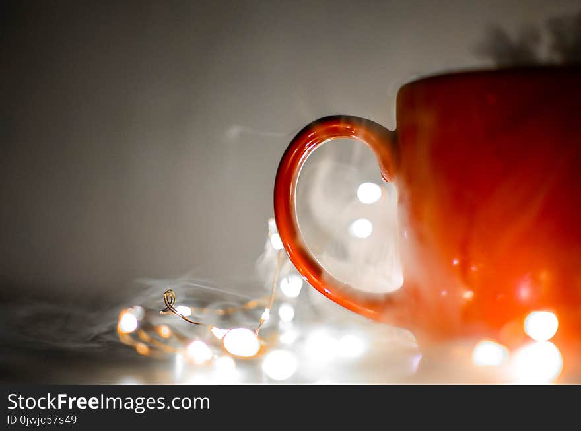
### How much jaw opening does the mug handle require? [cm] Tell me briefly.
4.2 cm wide.

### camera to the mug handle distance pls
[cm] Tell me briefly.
Its depth is about 31.1 cm.

